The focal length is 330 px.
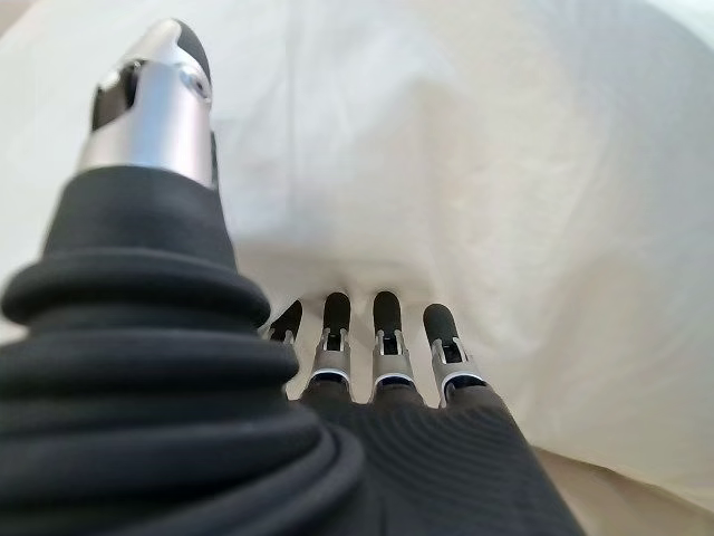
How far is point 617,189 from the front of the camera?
0.176 m

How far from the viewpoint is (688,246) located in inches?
6.74

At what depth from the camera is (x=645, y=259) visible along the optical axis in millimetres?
177

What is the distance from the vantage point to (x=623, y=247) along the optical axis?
17.8 cm

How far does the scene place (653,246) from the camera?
17.5 cm

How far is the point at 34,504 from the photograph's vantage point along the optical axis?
4.1cm

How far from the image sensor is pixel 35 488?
0.041 meters

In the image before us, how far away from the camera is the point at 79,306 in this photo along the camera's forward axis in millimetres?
50

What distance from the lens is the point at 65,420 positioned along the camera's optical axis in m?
0.044

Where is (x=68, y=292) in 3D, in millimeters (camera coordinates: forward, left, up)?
(50, 39, -3)
